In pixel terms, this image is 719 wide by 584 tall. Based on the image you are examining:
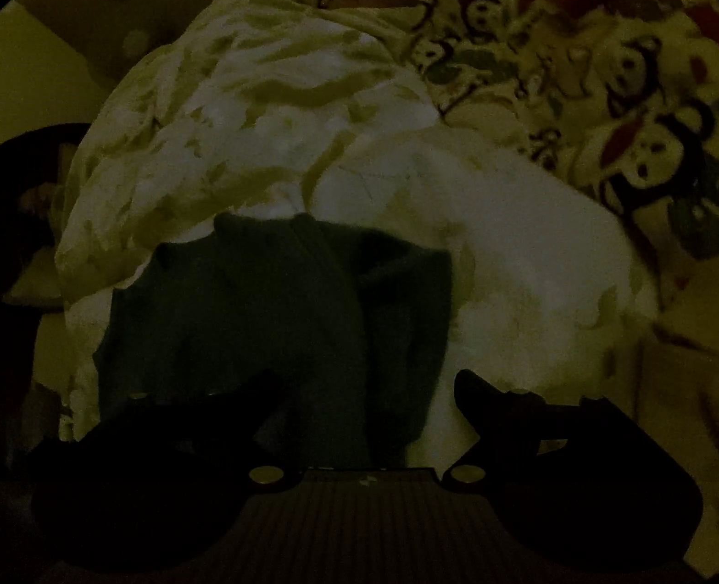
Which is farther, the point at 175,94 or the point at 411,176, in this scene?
the point at 175,94

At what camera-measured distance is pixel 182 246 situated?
28.6 centimetres

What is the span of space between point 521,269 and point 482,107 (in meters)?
0.147

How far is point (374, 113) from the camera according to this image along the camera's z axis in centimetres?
28.8

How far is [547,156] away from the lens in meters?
0.183

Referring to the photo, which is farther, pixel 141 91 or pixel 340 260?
pixel 141 91

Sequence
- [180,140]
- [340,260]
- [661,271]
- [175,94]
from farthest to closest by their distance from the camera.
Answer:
1. [175,94]
2. [180,140]
3. [340,260]
4. [661,271]

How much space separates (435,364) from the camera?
17.2cm

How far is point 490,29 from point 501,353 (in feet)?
0.994

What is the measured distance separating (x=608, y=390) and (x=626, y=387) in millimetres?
10

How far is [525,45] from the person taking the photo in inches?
8.51

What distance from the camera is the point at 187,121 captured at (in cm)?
32.8

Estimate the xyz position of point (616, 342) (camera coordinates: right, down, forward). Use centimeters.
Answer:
(12.0, 2.3, 12.6)

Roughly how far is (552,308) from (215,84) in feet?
1.502

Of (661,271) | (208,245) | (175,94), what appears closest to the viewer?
(661,271)

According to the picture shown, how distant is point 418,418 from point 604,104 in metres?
0.222

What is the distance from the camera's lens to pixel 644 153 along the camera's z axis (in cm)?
12.4

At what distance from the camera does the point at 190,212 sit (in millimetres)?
324

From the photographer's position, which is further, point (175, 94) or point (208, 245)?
point (175, 94)

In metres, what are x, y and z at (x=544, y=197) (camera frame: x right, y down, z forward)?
(0.101, -0.053, 0.163)

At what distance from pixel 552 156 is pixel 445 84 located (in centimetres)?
14.6

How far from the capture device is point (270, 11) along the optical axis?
33.6 centimetres

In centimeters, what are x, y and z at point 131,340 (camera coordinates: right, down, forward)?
(-21.6, 4.4, 26.9)
